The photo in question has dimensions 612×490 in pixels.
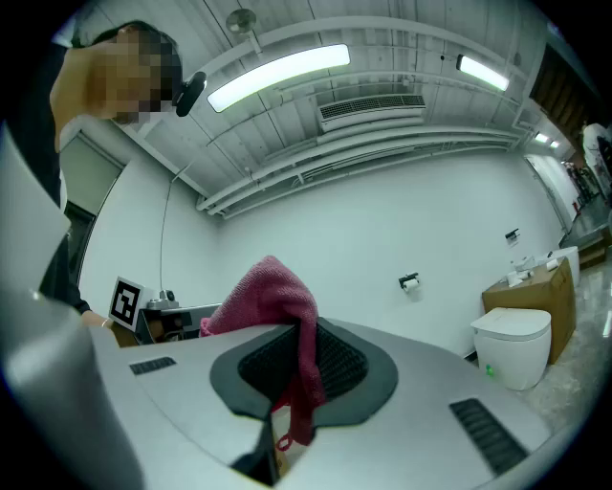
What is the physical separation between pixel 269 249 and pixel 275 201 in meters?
0.721

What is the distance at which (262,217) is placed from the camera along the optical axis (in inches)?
77.45

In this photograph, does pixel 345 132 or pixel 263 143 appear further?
pixel 263 143

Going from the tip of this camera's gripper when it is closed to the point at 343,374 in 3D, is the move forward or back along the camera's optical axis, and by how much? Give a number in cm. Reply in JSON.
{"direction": "back", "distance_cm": 4.3}

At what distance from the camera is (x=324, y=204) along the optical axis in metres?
1.749

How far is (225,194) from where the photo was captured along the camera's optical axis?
1.660m

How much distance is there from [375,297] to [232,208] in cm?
236.5

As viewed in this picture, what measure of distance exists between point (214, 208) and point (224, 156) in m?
0.727

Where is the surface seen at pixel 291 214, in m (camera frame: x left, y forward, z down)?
(0.216, 1.838, -0.413)

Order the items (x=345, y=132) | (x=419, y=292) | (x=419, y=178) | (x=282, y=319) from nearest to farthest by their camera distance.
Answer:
(x=282, y=319)
(x=419, y=292)
(x=345, y=132)
(x=419, y=178)

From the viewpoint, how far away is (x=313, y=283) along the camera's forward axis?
146.8 cm

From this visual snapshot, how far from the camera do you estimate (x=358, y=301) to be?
128.8cm

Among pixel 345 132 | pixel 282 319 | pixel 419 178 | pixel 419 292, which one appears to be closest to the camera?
pixel 282 319

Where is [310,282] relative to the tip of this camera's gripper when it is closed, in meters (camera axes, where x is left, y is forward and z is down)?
(-0.032, 1.375, 0.322)

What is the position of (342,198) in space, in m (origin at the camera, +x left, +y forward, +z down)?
(-0.428, 1.701, -0.591)

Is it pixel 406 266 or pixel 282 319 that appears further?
pixel 406 266

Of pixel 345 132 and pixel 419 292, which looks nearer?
pixel 419 292

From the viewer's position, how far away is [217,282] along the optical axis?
1810 mm

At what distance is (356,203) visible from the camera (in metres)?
1.631

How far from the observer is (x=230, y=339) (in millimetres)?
67

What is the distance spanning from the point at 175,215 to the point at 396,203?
2.659 m

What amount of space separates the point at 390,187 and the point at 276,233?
154.1 cm

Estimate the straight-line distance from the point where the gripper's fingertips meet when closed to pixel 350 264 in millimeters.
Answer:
1397

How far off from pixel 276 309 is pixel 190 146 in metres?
2.197

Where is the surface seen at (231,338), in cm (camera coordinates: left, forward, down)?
(4.3, 6.8, 5.1)

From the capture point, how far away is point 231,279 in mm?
1773

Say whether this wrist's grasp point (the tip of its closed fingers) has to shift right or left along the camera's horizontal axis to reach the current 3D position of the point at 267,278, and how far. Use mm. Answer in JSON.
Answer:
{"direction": "left", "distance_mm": 22}
